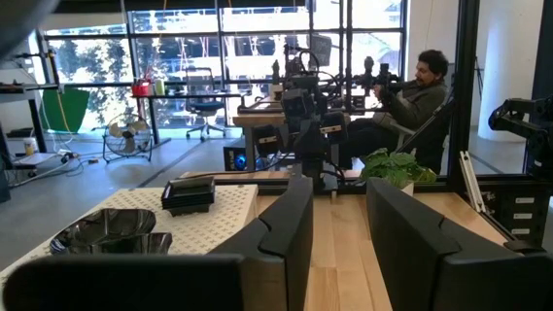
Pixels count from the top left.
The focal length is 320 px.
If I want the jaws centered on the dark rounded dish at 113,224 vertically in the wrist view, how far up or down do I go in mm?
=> 147 mm down
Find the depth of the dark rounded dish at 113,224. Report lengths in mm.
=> 339 mm
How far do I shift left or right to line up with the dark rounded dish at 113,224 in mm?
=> 228 mm to the left
